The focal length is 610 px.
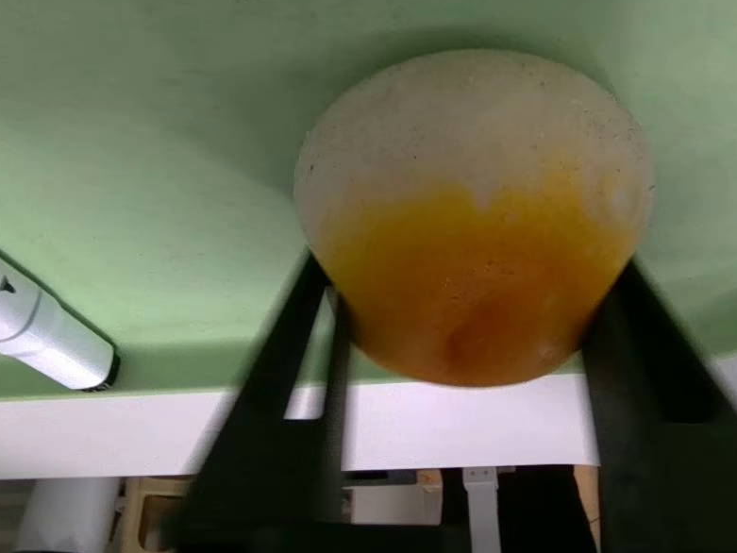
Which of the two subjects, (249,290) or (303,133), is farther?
(249,290)

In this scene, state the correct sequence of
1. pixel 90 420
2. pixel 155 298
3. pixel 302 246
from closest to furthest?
pixel 302 246 < pixel 155 298 < pixel 90 420

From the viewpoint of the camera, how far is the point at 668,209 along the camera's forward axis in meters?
0.118

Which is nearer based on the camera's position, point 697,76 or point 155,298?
point 697,76

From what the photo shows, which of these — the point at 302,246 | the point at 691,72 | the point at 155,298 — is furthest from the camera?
the point at 155,298

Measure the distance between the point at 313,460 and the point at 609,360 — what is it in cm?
4.3

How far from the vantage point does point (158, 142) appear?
0.112 metres

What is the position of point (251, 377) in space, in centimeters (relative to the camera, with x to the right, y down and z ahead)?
(-1.5, 1.3, 8.2)

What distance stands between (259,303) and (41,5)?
85 millimetres

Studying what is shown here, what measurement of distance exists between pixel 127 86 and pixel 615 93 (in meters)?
0.079

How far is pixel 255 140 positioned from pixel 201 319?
71 millimetres

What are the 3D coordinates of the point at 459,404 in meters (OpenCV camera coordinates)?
(0.031, 0.044, 0.212)

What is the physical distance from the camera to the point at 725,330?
150 mm

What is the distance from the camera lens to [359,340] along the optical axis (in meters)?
0.100

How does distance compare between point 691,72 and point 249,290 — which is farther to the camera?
point 249,290

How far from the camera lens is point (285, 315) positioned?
0.299 feet

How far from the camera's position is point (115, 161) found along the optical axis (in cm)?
11.6

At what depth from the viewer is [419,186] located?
0.076 meters

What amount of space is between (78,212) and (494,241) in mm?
94

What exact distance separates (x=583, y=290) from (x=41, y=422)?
235 mm

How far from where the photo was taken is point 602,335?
0.287 ft

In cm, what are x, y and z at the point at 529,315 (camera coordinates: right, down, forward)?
(2.2, 0.5, 8.3)

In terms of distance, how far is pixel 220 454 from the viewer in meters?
0.072
